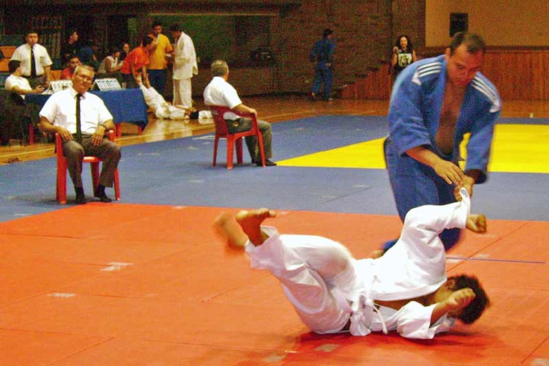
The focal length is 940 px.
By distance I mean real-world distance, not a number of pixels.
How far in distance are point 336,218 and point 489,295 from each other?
260 centimetres

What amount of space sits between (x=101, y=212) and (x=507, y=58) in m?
15.0

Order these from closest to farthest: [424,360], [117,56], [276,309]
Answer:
[424,360] → [276,309] → [117,56]

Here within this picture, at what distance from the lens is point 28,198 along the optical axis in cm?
911

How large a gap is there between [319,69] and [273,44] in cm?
294

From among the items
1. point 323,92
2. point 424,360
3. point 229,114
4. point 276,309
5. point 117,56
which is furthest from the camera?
point 323,92

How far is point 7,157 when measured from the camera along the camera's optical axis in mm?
12211

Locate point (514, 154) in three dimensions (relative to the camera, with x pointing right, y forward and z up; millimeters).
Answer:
(3055, 12031, 363)

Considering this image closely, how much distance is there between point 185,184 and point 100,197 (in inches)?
49.5

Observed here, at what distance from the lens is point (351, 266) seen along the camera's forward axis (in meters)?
4.43

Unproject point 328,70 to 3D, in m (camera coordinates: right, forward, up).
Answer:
(1.28, 22.52, 2.67)

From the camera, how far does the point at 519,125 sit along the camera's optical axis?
15883 mm

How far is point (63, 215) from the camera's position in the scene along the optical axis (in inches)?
323

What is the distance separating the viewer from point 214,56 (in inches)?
976

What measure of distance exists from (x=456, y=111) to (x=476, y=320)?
41.5 inches

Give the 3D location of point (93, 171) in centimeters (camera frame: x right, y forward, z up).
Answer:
(-178, 930, 11)

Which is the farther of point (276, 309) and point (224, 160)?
point (224, 160)

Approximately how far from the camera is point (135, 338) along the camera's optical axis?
14.8ft

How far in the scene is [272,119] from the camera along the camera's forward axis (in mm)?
17406

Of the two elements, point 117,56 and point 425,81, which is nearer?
point 425,81

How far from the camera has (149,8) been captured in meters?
22.2

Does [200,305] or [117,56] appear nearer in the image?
[200,305]

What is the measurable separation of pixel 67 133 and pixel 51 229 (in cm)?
160
